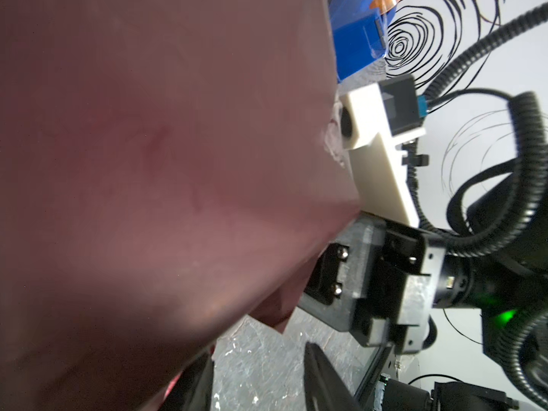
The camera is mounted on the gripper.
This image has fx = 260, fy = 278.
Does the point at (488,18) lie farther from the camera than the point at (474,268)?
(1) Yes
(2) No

1

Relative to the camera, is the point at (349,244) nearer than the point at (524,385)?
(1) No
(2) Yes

2

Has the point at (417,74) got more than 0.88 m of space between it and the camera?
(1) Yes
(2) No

2

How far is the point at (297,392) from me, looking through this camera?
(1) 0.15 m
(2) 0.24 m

2

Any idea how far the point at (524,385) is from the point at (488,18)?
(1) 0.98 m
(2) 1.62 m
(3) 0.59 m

3

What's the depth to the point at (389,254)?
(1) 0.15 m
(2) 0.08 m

1

